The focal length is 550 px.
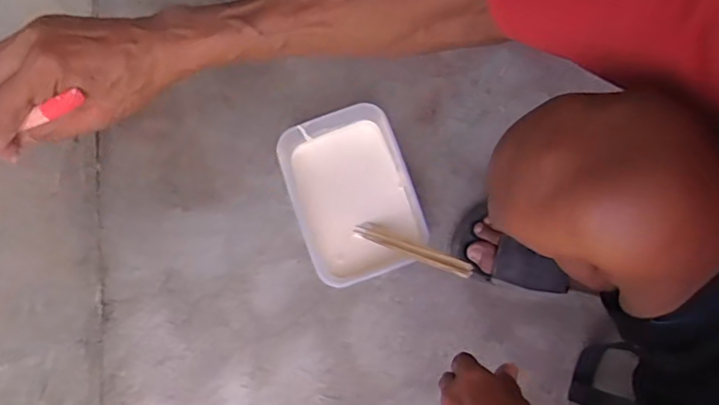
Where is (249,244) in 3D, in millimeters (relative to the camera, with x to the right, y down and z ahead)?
(-143, 55, 710)

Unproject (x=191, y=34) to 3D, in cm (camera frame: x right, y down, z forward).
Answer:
(-11.3, -11.3, 37.1)

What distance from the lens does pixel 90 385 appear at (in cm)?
67.5

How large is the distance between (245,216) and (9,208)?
268 millimetres

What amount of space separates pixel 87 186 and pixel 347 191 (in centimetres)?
33.2

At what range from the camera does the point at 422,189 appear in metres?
0.719

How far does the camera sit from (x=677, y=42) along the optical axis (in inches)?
11.03

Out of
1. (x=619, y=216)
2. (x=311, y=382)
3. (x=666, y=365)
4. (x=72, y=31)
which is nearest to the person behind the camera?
(x=619, y=216)

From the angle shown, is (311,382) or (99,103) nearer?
(99,103)

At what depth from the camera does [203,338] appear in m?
0.697

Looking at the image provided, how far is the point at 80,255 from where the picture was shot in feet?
2.171

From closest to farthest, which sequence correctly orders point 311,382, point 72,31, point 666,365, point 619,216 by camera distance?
point 619,216, point 72,31, point 666,365, point 311,382

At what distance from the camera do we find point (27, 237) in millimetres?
549

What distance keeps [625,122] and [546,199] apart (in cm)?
5.2

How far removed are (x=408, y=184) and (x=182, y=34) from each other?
37.4 centimetres

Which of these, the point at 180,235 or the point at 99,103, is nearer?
the point at 99,103

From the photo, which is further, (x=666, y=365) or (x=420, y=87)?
(x=420, y=87)

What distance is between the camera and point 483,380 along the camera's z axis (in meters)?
0.387

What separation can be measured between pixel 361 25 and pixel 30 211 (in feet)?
1.312

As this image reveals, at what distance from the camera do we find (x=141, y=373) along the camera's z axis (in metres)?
0.689

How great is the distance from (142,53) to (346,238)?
37.2 centimetres

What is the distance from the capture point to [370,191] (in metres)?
0.691

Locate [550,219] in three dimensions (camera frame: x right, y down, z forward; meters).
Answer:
(0.098, 0.009, 0.281)
